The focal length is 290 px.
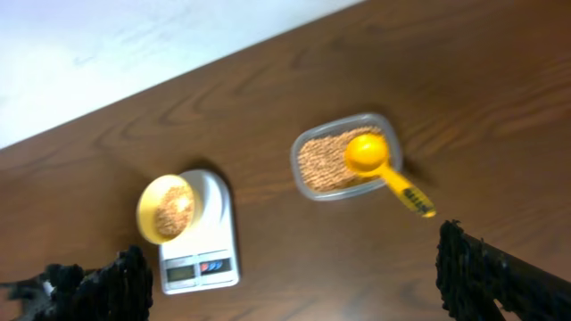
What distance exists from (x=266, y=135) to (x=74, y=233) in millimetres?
512

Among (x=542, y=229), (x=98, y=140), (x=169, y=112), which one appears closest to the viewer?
(x=542, y=229)

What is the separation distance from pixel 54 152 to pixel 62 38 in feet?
1.21

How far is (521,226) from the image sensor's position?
0.41 metres

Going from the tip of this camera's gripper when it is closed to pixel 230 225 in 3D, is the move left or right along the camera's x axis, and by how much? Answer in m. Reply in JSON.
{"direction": "left", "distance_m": 0.095}

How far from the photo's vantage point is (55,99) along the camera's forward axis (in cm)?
68.9

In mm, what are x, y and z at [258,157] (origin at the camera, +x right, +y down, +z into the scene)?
(-49, -3, 575)

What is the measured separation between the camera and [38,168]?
77.7 centimetres

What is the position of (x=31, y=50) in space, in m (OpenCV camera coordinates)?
(-0.485, -0.210, 0.554)

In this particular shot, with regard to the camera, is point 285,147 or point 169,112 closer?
point 285,147

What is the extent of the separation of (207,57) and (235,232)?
400mm

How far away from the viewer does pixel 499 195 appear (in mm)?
431

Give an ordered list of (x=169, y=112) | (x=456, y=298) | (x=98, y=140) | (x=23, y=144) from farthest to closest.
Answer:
(x=23, y=144) > (x=98, y=140) > (x=169, y=112) > (x=456, y=298)

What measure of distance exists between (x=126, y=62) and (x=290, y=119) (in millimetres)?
384

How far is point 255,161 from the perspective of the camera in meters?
0.57

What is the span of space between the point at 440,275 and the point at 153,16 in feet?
2.03

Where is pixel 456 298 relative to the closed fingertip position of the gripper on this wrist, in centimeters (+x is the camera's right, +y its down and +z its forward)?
(4.6, 0.2, -1.8)

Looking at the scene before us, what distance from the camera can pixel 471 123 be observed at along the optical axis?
18.54 inches

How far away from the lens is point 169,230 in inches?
20.83

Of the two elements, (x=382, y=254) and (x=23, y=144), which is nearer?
(x=382, y=254)

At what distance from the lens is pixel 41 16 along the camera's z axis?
0.50 metres

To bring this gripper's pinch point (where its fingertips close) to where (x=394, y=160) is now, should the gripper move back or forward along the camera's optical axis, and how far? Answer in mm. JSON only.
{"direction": "forward", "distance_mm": 332}

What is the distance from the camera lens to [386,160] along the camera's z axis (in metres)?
0.43

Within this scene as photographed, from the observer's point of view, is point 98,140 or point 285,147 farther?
point 98,140

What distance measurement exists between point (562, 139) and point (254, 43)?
1.908ft

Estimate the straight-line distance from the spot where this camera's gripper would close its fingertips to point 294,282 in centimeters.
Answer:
43.1

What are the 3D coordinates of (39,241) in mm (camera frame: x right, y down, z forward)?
(-591, 200, 696)
